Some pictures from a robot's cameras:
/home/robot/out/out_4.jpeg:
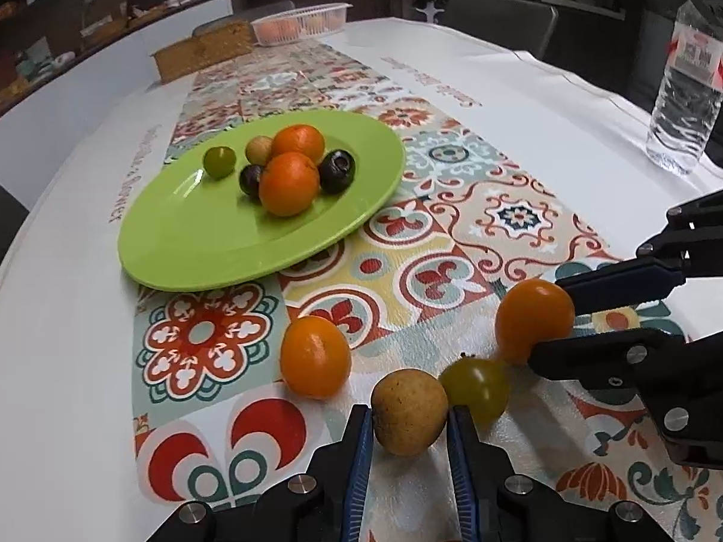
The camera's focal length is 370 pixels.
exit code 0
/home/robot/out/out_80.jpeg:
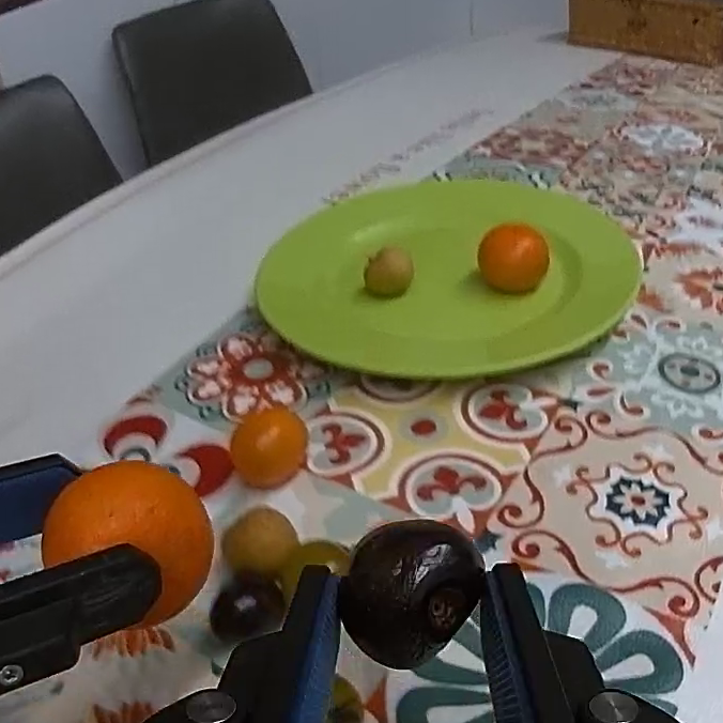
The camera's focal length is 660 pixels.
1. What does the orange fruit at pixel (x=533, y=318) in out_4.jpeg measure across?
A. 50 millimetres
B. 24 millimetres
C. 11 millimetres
B
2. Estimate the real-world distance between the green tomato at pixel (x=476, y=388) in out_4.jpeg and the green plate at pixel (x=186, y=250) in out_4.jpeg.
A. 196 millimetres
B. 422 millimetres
A
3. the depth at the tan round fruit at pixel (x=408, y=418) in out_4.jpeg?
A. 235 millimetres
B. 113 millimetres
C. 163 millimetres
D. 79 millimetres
B
